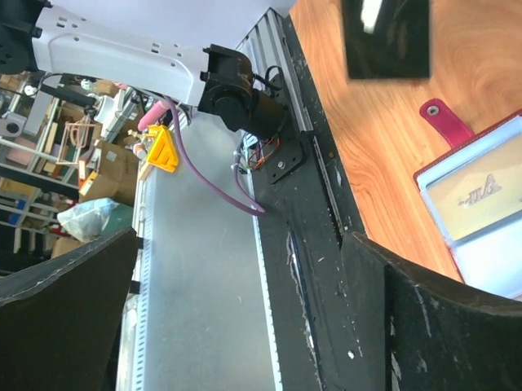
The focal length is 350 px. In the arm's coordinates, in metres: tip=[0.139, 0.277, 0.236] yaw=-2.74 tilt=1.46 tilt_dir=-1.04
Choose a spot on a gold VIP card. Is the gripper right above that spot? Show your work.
Gold VIP card: at (513, 177)
Spot straight below the gripper: (457, 310)
Gap right in the image ≈ 0.071 m
Gap up in the image ≈ 0.087 m
Image right, in the arm's axes = (cos(yaw), sin(yaw)) = (cos(-2.74), sin(-2.74)) = (-0.920, -0.391)
Image up, in the arm's axes = (-sin(yaw), cos(yaw)) = (0.391, -0.920)
Move = gap right × image right + gap up × image up = 0.071 × (-0.920, -0.391) + 0.087 × (0.391, -0.920) = (-0.031, -0.108) m
Target = tip + move = (0.139, 0.277) + (-0.031, -0.108) = (0.108, 0.169) m
Distance to move = √((-0.031)² + (-0.108)²) = 0.112 m
Lined up (within 0.02 m)? 0.112 ≥ 0.02, so no
